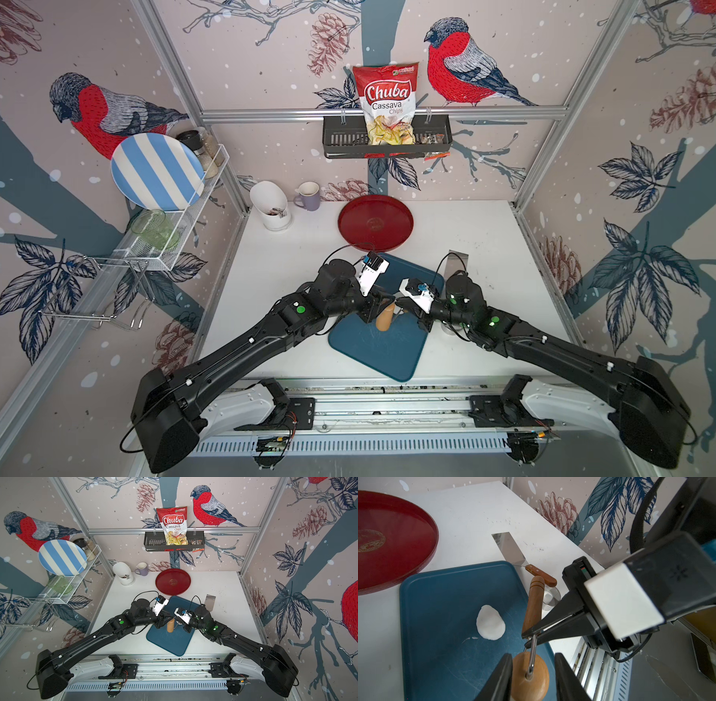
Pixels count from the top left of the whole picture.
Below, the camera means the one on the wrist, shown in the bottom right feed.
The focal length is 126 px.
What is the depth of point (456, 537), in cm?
39.9
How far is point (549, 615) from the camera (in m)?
0.142
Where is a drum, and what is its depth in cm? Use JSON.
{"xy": [529, 672], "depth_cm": 10.2}
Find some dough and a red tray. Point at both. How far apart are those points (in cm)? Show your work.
Dough: at (490, 622), depth ≈ 29.0 cm
Red tray: at (396, 535), depth ≈ 33.5 cm
Offset across the image ≈ 33.7 cm
Depth offset = 33.5 - 29.0 = 4.5 cm
Straight-line distance = √(offset across the image² + depth offset²) = √(33.7² + 4.5²) = 34.0 cm
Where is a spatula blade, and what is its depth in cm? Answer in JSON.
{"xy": [511, 548], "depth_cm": 45.2}
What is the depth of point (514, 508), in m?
0.584
